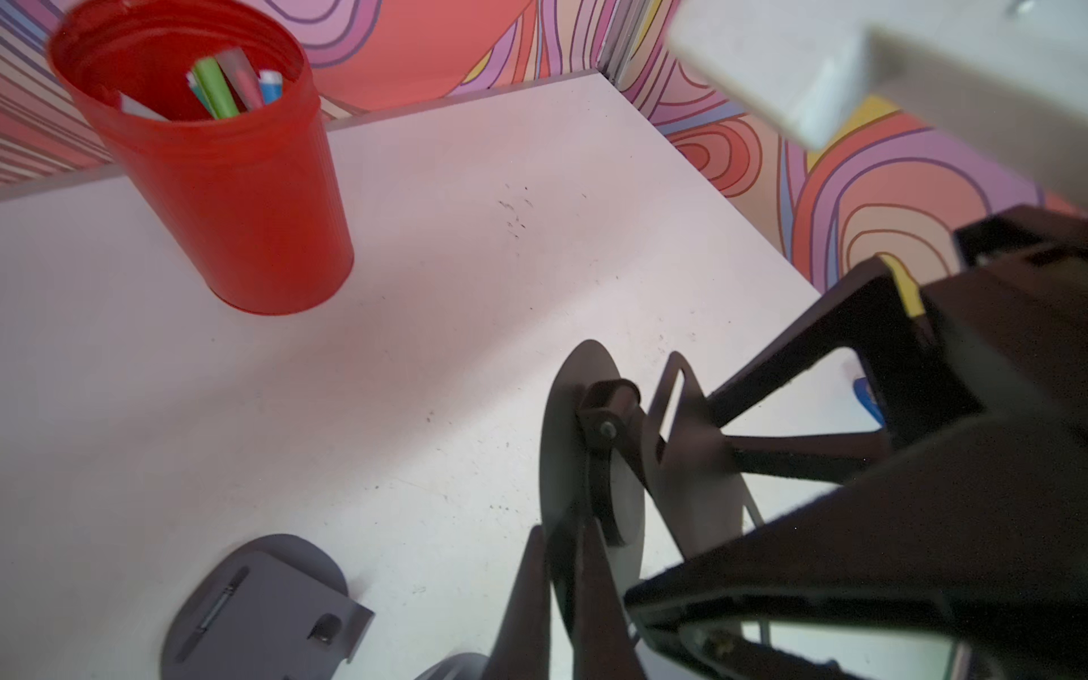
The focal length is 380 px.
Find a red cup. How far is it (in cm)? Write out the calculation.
Location: (236, 180)
Edges: (143, 195), (311, 71)
Apparent size = √((311 - 143)² + (195 - 71)²) = 209 px
Actual size ≈ 11.1 cm
Depth = focal length · actual size / apparent size = 380 · 11.1 / 209 = 20.2 cm
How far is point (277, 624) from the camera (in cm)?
20.3
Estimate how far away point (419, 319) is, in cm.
32.4
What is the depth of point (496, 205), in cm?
40.9
